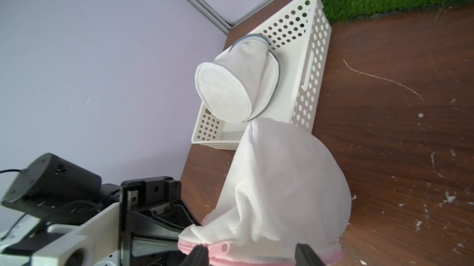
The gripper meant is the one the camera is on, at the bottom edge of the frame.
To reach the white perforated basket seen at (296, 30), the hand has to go right.
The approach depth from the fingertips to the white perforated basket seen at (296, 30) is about 380 millimetres.
